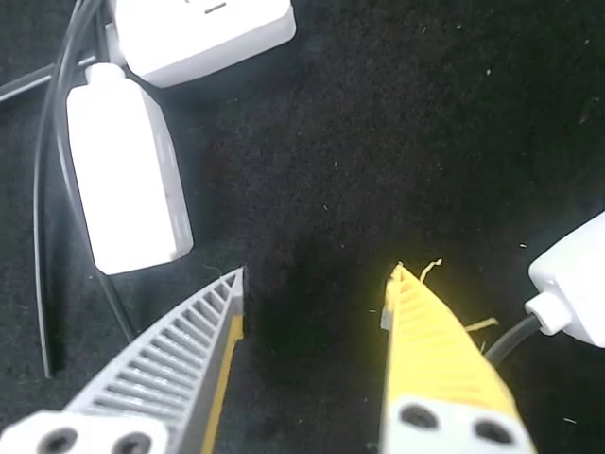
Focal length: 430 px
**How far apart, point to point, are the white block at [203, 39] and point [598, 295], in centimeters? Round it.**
Straight line: 13 cm.

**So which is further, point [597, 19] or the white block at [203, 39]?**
Point [597, 19] lies farther out.

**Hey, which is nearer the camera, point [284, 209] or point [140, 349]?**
Should be point [140, 349].

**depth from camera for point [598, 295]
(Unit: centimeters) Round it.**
Close to 12 cm.

